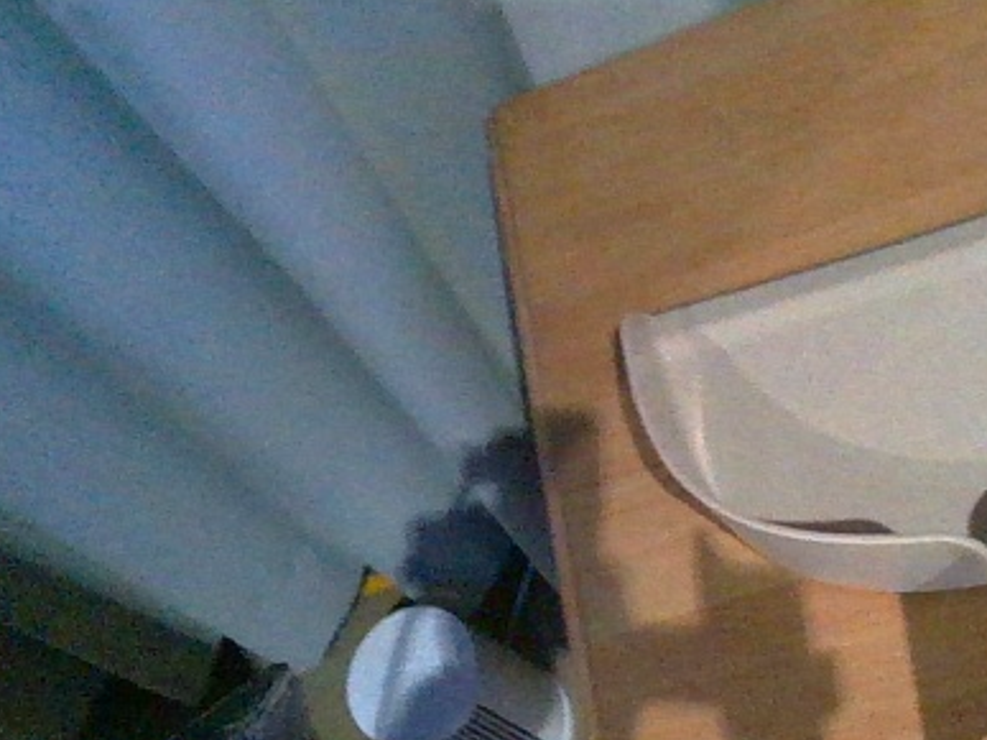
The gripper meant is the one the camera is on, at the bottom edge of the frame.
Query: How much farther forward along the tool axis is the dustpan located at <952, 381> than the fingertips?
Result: ~11.2 in
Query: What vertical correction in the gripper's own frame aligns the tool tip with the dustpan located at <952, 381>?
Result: 3.5 in down
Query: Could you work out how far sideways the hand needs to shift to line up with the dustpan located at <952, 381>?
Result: 4.8 in to the right
